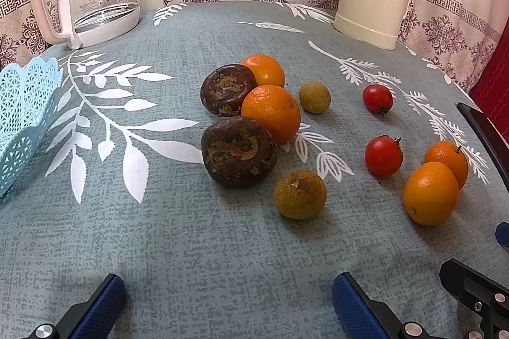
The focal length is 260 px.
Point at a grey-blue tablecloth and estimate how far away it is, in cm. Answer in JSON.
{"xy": [188, 265], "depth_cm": 11.7}
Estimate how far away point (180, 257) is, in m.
0.12
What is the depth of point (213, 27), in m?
0.31
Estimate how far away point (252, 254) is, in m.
0.12
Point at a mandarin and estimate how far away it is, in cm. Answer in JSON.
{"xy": [271, 112], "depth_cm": 14.5}
